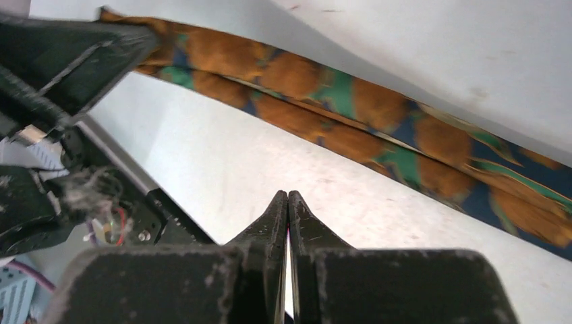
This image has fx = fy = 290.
Pick the nearer of the spot at (172, 140) and the spot at (260, 85).
A) the spot at (260, 85)
B) the spot at (172, 140)
-> A
Pick the nearer of the spot at (112, 126) and the spot at (334, 190).
A) the spot at (334, 190)
B) the spot at (112, 126)
-> A
Less than 300 millimeters between the lens and the spot at (486, 91)?
A) Yes
B) No
-> A
How far does the camera sit from the spot at (295, 106)?
A) 46 millimeters
B) 231 millimeters
C) 134 millimeters
D) 78 millimeters
-> B
what depth is the spot at (494, 108) at
A) 284 millimeters
B) 191 millimeters
-> B
What's the distance between the spot at (260, 85) and the spot at (295, 106)?
A) 70 millimeters
B) 48 millimeters
C) 103 millimeters
D) 33 millimeters
-> D
